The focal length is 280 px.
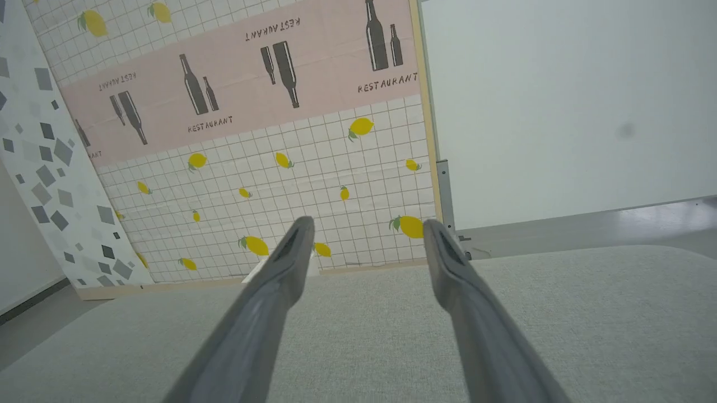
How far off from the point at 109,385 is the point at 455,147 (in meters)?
1.016

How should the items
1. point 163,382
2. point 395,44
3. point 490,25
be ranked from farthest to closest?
point 490,25 → point 395,44 → point 163,382

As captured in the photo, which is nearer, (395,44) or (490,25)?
(395,44)

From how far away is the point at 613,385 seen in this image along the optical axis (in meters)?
0.205

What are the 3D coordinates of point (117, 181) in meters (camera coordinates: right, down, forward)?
(-0.931, -0.074, 1.041)

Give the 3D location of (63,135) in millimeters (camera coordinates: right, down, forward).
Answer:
(-1144, -252, 1014)

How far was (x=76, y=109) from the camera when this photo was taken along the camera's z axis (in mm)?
968

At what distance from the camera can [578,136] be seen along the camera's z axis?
91.1cm

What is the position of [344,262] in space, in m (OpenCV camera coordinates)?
(-0.050, 0.226, 1.009)

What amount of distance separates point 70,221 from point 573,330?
67.46 inches

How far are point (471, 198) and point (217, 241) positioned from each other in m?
0.990

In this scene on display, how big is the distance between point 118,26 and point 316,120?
2.358 feet

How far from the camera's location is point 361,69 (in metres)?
0.789

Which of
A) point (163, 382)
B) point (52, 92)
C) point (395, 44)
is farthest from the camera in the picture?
point (52, 92)

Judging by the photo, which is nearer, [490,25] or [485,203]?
[490,25]

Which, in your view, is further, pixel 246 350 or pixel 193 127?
pixel 193 127

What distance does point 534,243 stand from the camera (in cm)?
100.3

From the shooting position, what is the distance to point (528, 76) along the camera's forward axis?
87.6 centimetres

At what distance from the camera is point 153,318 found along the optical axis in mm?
440

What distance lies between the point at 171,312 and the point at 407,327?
39.3 centimetres

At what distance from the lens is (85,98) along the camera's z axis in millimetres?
947

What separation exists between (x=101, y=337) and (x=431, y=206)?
81.5 centimetres

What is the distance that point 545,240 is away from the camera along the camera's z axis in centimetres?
100.6
